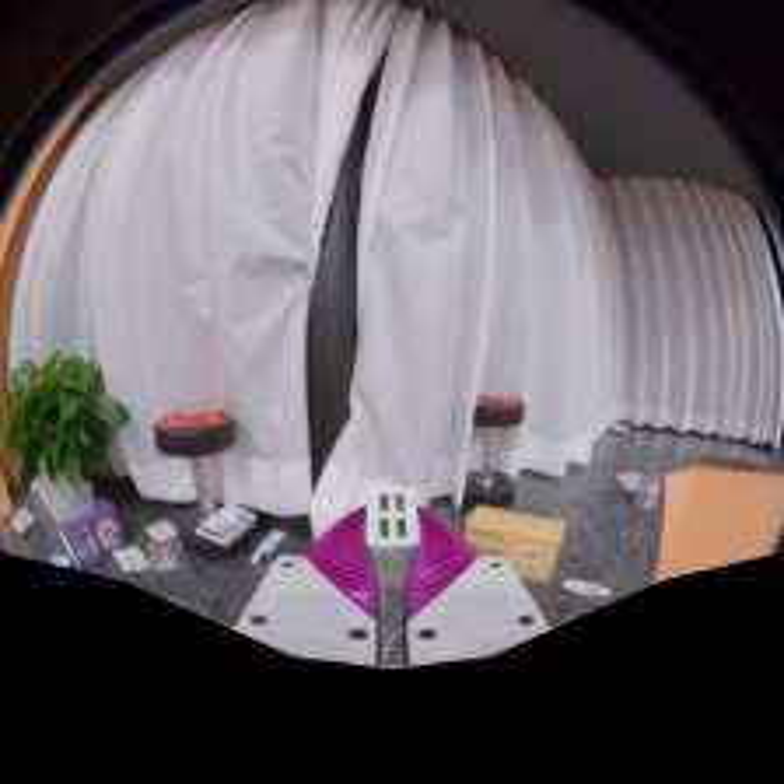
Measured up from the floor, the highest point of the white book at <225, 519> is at 3.0 inches.
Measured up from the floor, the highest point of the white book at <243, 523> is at 2.8 inches.
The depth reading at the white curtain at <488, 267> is 23.4 inches.
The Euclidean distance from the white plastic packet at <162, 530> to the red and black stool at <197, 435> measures 12.5 inches.
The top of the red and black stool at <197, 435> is 10.6 inches above the floor.
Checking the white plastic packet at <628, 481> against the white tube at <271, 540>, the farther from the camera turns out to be the white plastic packet.
